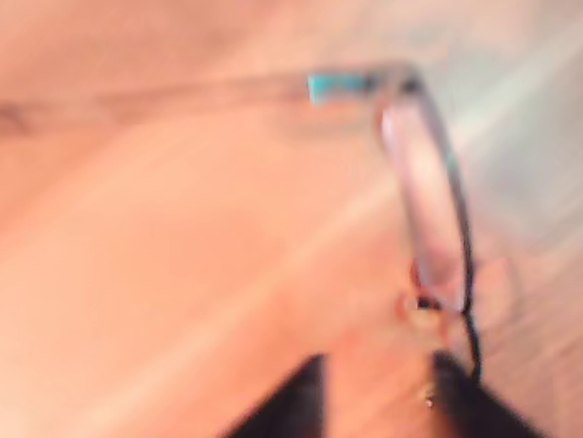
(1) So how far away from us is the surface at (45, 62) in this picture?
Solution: 8.5 in
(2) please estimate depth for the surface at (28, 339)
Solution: 8.6 in
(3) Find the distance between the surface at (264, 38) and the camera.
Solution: 8.3 in
